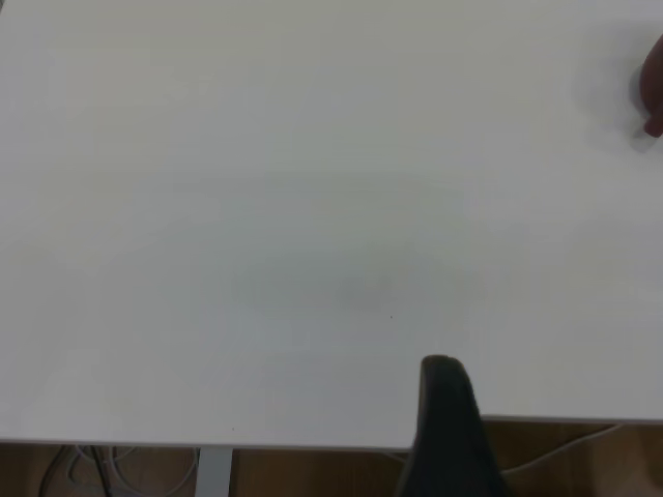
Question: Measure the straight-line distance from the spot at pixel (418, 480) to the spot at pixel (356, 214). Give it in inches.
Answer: Approx. 17.2 inches.

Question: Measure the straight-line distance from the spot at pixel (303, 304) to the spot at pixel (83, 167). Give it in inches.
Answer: Approx. 8.7 inches.

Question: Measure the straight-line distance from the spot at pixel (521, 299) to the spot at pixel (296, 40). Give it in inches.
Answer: Approx. 12.3 inches.

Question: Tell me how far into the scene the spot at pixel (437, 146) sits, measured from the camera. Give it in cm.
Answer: Approx. 54.5 centimeters.

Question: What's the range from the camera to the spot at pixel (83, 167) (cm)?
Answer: Approx. 53.0 centimeters.

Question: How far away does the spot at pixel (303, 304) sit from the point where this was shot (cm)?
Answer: Approx. 48.3 centimeters.

